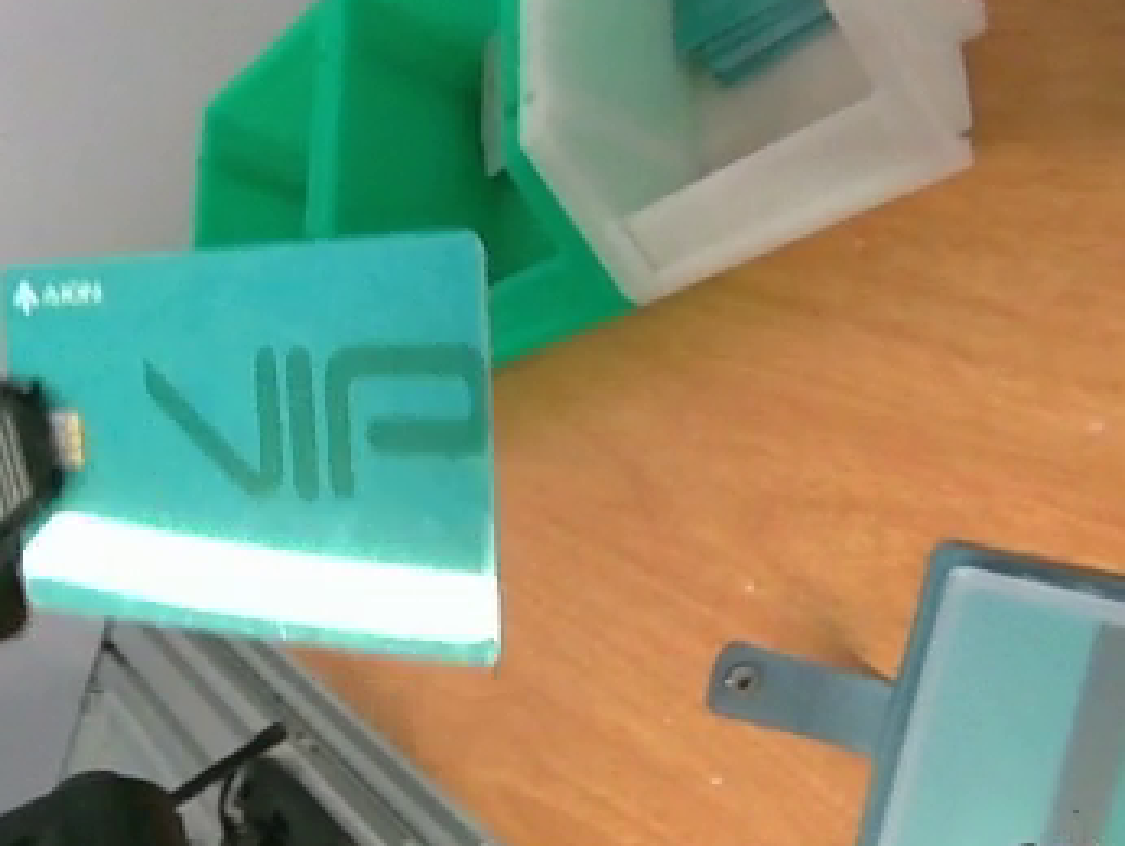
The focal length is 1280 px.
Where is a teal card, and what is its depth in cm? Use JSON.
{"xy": [274, 405], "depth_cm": 17.1}
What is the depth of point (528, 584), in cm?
48.6
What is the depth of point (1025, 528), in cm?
33.1
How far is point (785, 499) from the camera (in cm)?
39.7
